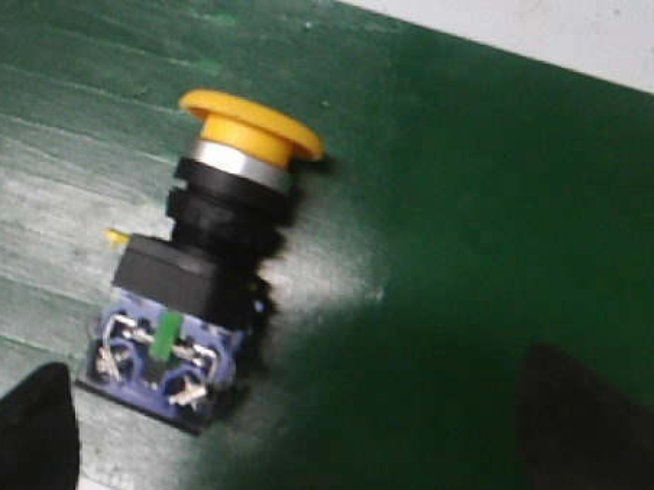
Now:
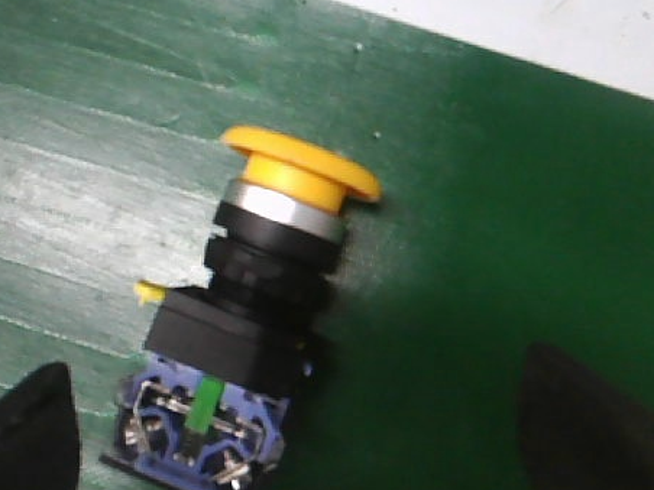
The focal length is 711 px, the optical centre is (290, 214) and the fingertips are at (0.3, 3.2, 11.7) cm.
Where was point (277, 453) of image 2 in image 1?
[230, 377]
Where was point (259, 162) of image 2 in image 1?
[215, 121]
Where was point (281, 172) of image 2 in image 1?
[234, 129]
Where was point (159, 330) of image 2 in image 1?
[125, 269]
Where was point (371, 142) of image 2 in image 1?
[319, 110]
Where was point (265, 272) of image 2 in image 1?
[218, 217]
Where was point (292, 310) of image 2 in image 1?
[244, 252]
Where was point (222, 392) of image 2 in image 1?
[181, 323]
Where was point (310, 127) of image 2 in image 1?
[265, 98]
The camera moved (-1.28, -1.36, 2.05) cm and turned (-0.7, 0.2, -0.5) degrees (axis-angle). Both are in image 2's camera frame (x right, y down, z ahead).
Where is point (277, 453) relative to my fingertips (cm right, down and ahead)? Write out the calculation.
In image 1: (230, 377)
Lens distortion: small
Without the rotation = (230, 377) rotated by (0.7, -0.2, 0.5) degrees = (226, 367)
Parallax in y = 367 - 453 = -86 px
Pixels from centre = 367 - 214 = 153 px
Depth = (focal length * move down - pixels from centre * move ahead) / parallax = (711 * (-1.36) - 153 * 2.05) / (-86) = (-966.96 - 313.65) / (-86) = -1280.61 / (-86) = 14.9 cm
Right of the camera = (x - centre x) * depth / focal length = (277 - 290) * 14.9 / 711 = -0.3 cm
Down from the camera = (y - centre y) * depth / focal length = (453 - 214) * 14.9 / 711 = 5.0 cm
Offset = (right, down, depth) - fingertips = (-0.3, 5.0, 14.9) - (0.3, 3.2, 11.7) = (-0.6, 1.8, 3.2) cm
Between the fingers? no
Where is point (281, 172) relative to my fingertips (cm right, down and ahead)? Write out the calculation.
In image 1: (234, 129)
Lens distortion: small
Without the rotation = (234, 129) rotated by (0.7, -0.2, 0.5) degrees = (232, 120)
Parallax in y = 120 - 172 = -52 px
Pixels from centre = 120 - 214 = -94 px
Depth = (focal length * move down - pixels from centre * move ahead) / parallax = (711 * (-1.36) - (-94) * 2.05) / (-52) = (-966.96 - (-192.7)) / (-52) = -774.26 / (-52) = 14.9 cm
Right of the camera = (x - centre x) * depth / focal length = (281 - 290) * 14.9 / 711 = -0.2 cm
Down from the camera = (y - centre y) * depth / focal length = (172 - 214) * 14.9 / 711 = -0.9 cm
Offset = (right, down, depth) - fingertips = (-0.2, -0.9, 14.9) - (0.3, 3.2, 11.7) = (-0.5, -4.1, 3.2) cm
Between the fingers? no
